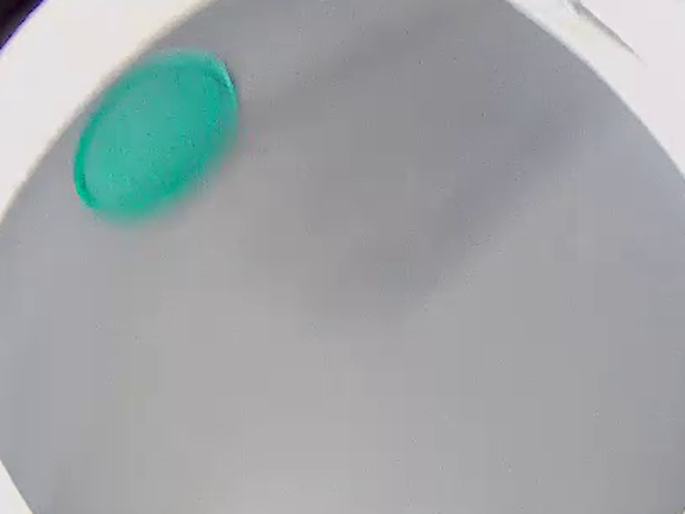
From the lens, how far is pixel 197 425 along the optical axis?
0.538 feet

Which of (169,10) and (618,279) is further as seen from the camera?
(169,10)

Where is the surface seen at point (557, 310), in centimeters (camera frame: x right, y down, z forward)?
(8.7, 2.0, 17.9)

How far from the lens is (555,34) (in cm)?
21.7

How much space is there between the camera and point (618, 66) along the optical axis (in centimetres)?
23.9

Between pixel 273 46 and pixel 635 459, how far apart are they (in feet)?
0.86

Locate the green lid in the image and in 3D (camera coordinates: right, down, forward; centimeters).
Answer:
(154,129), at (-8.6, -6.2, 18.6)

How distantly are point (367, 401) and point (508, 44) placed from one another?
0.627 ft

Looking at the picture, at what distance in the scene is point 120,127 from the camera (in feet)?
0.61

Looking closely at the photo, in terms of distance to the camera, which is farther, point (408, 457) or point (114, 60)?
point (114, 60)

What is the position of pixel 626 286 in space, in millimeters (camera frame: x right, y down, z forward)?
(128, 8, 183)

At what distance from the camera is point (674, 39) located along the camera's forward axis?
7.74 inches

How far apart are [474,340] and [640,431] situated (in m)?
0.10

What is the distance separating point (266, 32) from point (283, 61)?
0.03m

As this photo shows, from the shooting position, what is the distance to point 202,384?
0.17 metres

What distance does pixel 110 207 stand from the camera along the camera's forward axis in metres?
0.18

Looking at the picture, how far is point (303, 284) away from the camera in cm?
17.7

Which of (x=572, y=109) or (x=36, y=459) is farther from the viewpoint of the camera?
(x=572, y=109)
